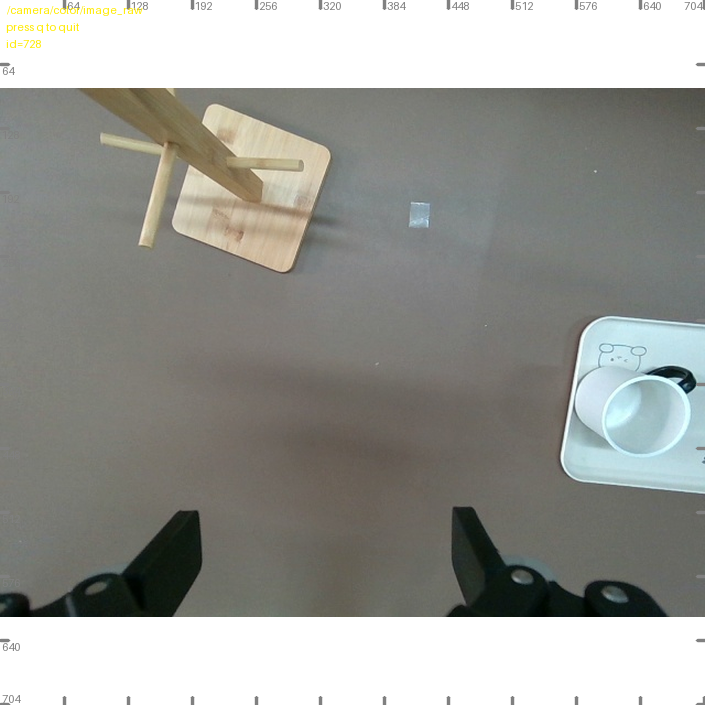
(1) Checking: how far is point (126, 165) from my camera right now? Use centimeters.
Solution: About 53.1 centimeters.
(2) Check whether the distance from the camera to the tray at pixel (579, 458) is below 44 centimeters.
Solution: no
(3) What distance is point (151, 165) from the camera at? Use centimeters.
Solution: Around 53.0 centimeters.
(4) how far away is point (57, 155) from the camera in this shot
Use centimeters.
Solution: The depth is 53.3 centimeters.
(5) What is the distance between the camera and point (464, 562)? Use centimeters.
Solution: I'd estimate 13.2 centimeters.
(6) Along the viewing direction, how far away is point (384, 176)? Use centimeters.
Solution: Roughly 52.1 centimeters from the viewpoint.
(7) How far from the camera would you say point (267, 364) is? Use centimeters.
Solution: Estimated at 56.2 centimeters.
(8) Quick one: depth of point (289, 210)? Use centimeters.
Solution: Maybe 52.3 centimeters.
